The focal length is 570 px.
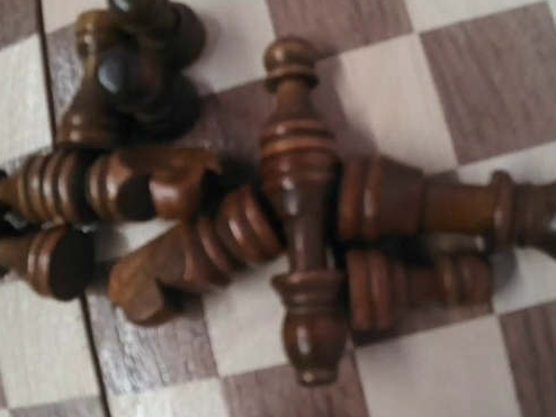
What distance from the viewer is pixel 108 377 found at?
127mm

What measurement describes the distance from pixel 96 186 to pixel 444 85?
0.07 metres

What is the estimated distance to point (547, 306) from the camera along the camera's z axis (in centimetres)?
10.8

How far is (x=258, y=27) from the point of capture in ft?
0.42

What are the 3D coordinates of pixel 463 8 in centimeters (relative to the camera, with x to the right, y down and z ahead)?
(4.0, -4.3, 11.7)

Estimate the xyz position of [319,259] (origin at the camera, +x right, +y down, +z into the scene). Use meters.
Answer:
(0.007, 0.009, 0.104)

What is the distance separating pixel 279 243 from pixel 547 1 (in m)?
0.08

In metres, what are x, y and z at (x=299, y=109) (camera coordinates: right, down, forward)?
(0.004, -0.019, 0.110)

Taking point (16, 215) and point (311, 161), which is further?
point (16, 215)

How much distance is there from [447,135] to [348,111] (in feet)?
0.07

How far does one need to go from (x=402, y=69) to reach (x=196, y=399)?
0.276 feet

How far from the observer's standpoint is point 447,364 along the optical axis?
0.11 metres

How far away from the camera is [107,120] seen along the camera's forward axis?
0.12 m

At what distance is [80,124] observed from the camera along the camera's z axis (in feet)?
0.38

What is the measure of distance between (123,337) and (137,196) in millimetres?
36

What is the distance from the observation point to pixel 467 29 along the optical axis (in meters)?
0.12

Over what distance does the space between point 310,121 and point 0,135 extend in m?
0.09

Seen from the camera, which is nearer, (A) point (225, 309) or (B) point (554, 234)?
(B) point (554, 234)

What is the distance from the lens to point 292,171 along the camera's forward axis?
4.16 inches

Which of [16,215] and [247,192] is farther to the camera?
[16,215]

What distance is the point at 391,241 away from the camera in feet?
0.37
